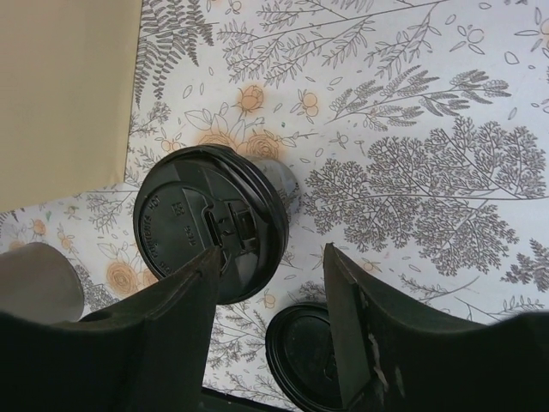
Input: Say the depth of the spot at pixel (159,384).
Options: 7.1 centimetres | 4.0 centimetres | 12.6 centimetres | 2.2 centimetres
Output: 7.1 centimetres
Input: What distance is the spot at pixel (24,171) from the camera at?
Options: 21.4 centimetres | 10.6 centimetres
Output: 21.4 centimetres
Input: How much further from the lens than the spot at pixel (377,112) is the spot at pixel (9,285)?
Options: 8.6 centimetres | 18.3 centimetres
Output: 8.6 centimetres
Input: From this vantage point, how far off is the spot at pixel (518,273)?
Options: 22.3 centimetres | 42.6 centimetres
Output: 22.3 centimetres
